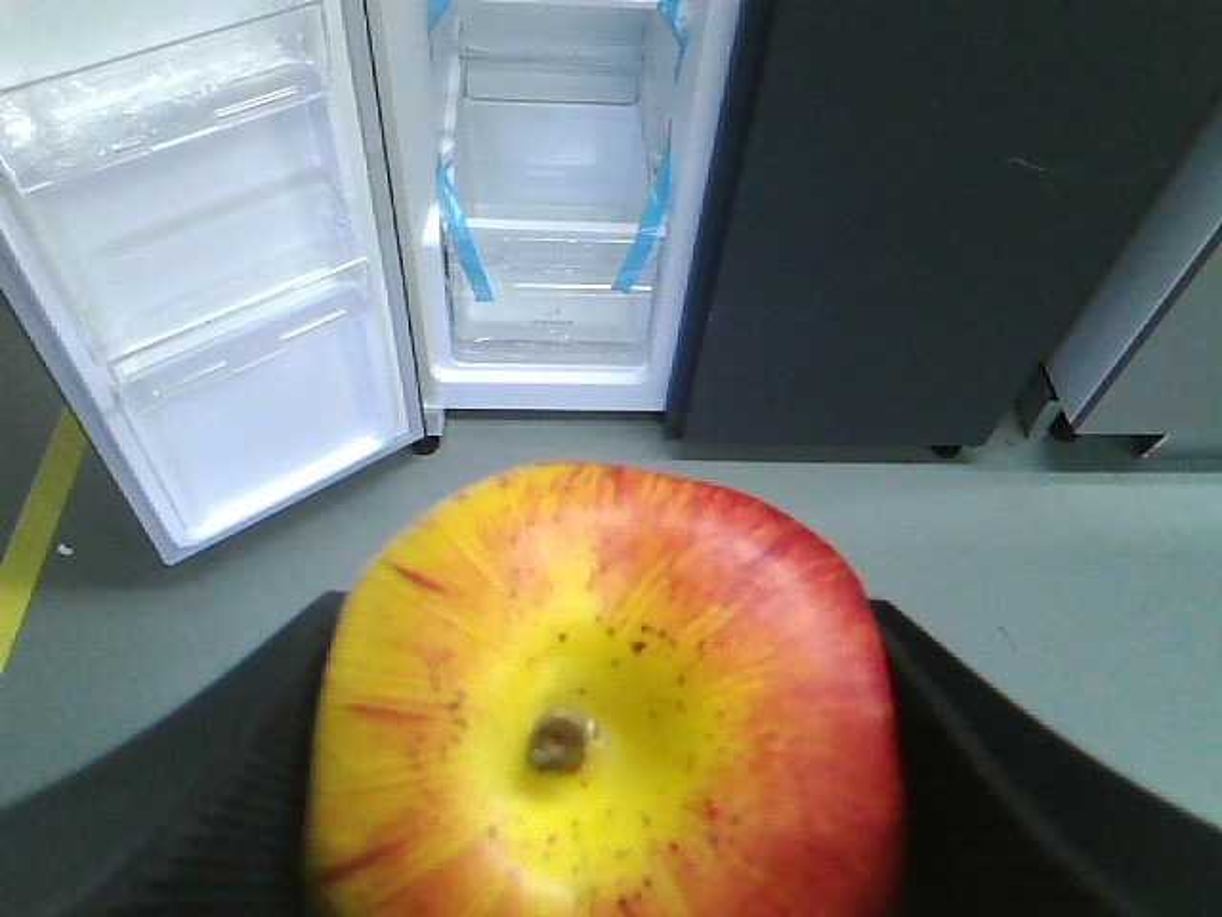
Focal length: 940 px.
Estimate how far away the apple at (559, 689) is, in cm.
9.6
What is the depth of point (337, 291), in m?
1.034
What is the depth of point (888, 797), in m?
0.093
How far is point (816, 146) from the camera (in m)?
0.995
